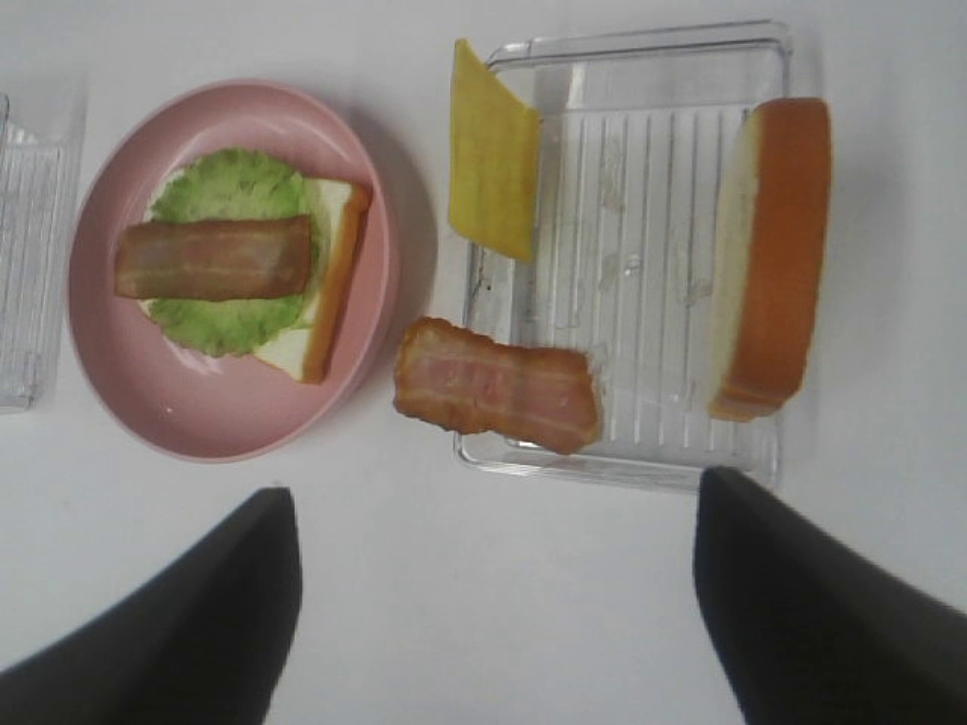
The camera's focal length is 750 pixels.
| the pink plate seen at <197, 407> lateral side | Left |
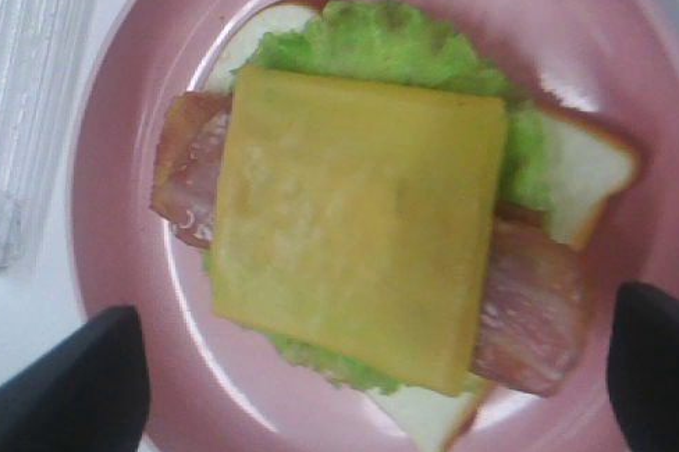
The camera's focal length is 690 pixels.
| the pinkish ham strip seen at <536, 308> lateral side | Right |
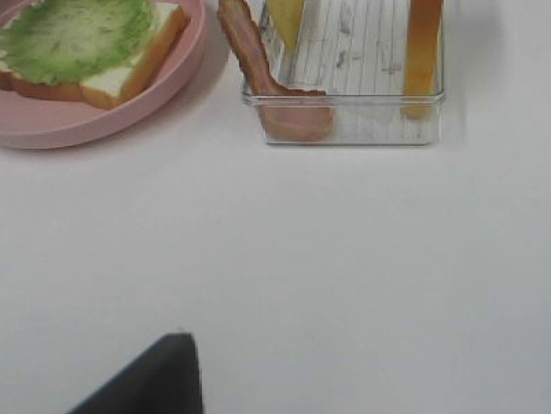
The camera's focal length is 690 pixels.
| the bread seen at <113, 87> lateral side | Left |
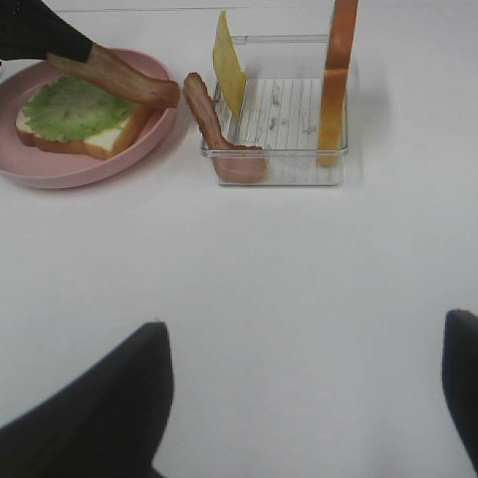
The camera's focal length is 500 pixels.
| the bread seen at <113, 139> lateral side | Left |
